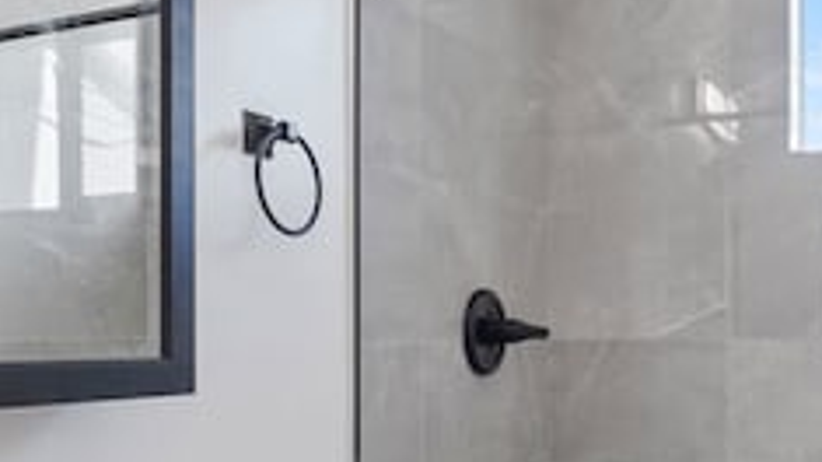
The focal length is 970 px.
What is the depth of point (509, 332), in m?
2.26
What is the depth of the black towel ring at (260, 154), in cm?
156.4
